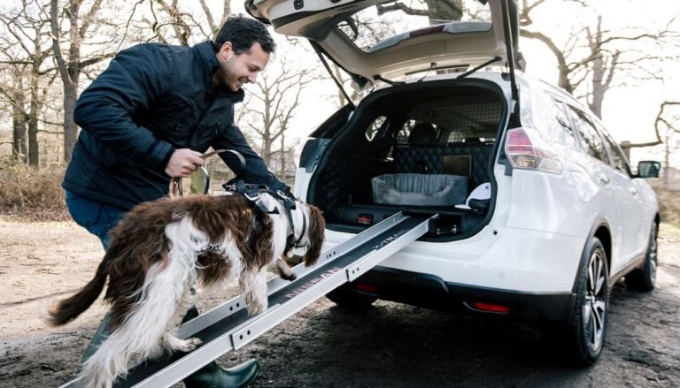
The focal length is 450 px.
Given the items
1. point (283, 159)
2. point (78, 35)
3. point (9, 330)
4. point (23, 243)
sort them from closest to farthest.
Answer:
1. point (9, 330)
2. point (23, 243)
3. point (78, 35)
4. point (283, 159)

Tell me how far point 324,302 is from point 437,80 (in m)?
2.46

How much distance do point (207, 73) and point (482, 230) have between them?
1785 mm

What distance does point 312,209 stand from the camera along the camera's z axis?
101 inches

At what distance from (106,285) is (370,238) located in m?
1.63

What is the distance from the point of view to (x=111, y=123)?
6.32 ft

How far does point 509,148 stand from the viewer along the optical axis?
2.76 metres

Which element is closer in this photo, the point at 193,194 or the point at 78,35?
the point at 193,194

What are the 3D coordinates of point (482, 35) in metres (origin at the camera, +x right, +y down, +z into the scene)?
(1.02, -1.14, 3.26)

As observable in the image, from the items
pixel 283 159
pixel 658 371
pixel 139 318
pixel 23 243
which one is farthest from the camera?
pixel 283 159

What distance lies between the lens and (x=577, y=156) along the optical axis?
3.17 meters

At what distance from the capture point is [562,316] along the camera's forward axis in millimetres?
2646

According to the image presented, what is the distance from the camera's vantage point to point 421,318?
416cm

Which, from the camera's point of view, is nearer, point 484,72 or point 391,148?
point 484,72

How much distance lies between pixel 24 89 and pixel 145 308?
19020mm

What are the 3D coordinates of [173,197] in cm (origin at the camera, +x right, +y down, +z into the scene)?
(-82, 2, 224)

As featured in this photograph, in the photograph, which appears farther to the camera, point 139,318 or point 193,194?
point 193,194

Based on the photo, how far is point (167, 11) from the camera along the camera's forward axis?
13.3 meters

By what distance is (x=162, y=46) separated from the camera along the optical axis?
226 cm

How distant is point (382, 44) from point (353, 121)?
67cm

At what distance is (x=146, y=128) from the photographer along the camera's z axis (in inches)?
87.6

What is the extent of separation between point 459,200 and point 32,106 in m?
19.3

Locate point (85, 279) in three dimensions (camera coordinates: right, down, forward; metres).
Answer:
(-3.16, 1.07, 5.63)
